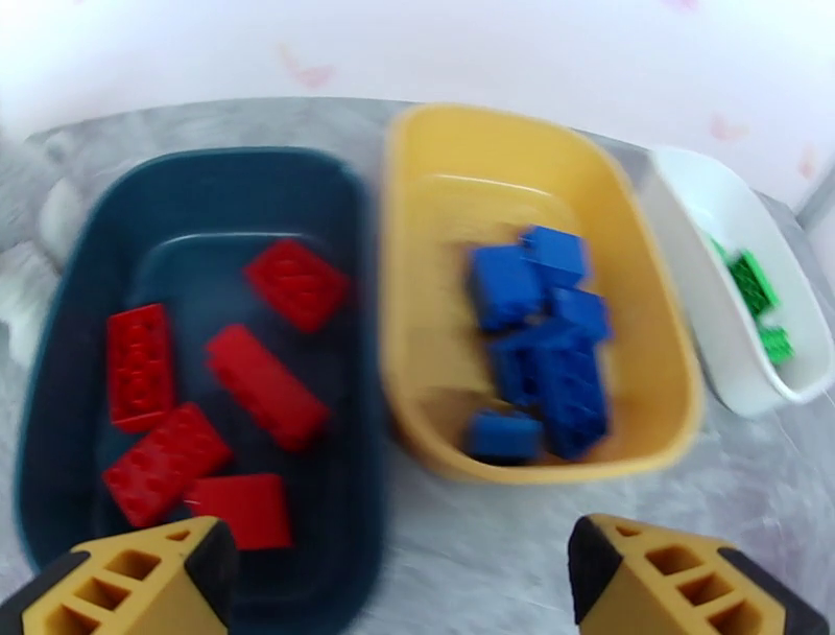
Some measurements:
1. Going from the bottom of the image toward the top, which do you get to later: the small red studded plastic brick at 251,501 or the red lego at 300,285?
(1) the red lego
(2) the small red studded plastic brick
1
2. Is the small red studded plastic brick at 251,501 in the direction the gripper goes when it moves right in the camera image?
(1) yes
(2) no
2
3. In a selfie-style mirrored version of this photo, is the small red studded plastic brick at 251,501 on the right side?
(1) no
(2) yes
2
4. Suppose the picture is drawn on a screen starting at its top row. Which shows up first, the small red studded plastic brick at 251,501 or the red lego at 300,285?
(1) the red lego
(2) the small red studded plastic brick
1
